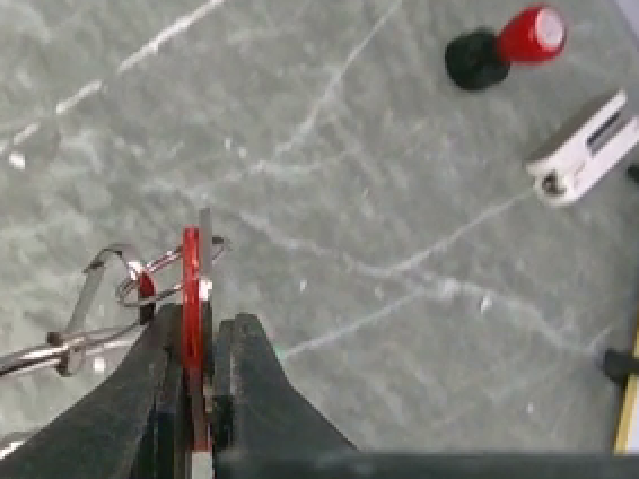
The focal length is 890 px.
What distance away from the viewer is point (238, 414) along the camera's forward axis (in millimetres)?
98

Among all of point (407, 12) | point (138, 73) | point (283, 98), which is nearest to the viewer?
point (138, 73)

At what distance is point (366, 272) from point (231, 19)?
6.77 inches

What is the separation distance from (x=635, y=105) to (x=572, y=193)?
13.9 centimetres

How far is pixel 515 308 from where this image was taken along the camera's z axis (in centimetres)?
60.9

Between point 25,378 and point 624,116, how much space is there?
452 mm

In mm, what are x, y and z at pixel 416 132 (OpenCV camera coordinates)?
(62, -70, 582)

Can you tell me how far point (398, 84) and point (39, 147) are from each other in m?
0.241

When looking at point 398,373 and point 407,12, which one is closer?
point 398,373

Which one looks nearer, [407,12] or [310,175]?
[310,175]

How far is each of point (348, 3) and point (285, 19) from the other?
5.1cm

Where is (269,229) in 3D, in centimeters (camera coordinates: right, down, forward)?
(-2.9, -0.6, 51.4)

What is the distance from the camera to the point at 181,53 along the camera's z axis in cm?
49.7

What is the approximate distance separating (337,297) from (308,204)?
0.058 meters

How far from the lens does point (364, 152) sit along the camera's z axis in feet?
1.828

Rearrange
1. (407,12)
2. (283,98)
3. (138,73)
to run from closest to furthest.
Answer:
(138,73) → (283,98) → (407,12)

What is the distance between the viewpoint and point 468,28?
2.028 ft

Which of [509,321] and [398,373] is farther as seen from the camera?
[509,321]

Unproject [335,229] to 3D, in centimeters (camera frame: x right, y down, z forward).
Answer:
(0.9, -0.6, 53.8)

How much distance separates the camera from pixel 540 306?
24.49 inches

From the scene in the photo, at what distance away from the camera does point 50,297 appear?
0.440 m

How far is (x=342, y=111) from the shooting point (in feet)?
1.811

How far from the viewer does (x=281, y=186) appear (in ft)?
1.710
